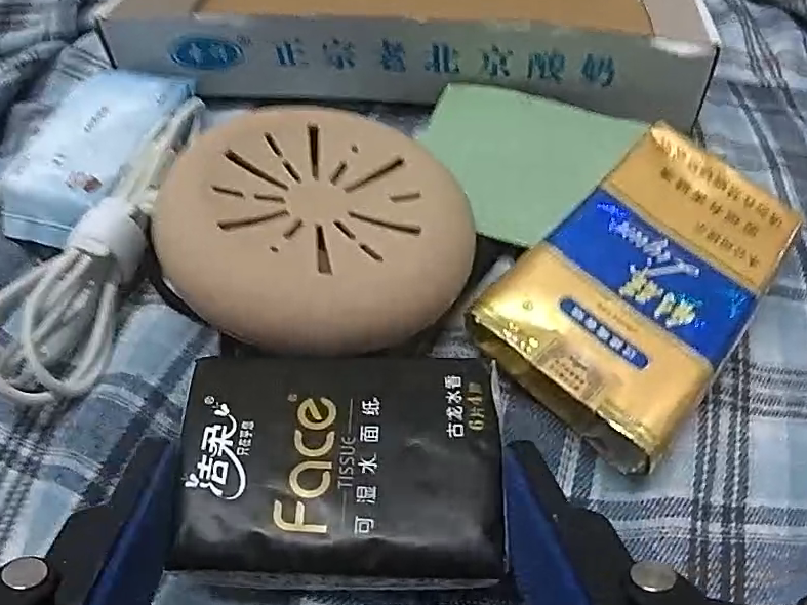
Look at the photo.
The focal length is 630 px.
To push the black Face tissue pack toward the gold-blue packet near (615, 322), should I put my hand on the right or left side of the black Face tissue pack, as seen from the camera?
left
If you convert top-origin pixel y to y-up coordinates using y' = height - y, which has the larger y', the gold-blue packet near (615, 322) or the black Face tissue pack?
the gold-blue packet
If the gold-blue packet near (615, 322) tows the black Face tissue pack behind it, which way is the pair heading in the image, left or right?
right
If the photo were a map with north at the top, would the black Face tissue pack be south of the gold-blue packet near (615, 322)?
yes
